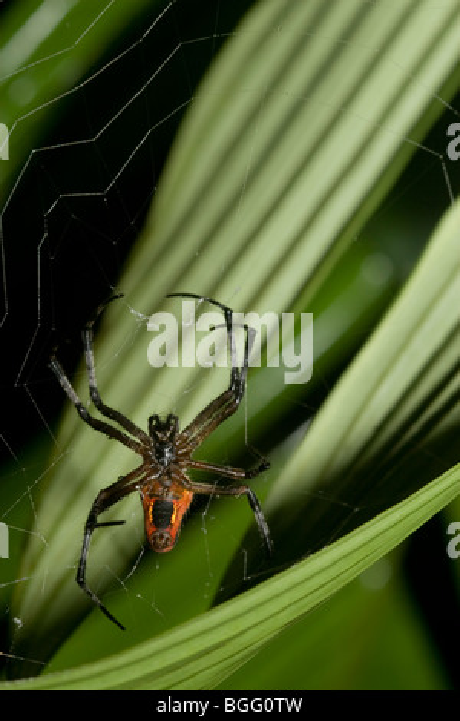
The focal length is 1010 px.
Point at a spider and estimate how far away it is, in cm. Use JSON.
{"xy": [163, 456], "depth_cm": 11.9}
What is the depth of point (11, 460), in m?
0.103
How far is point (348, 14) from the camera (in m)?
0.105
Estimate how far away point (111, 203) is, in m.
0.112
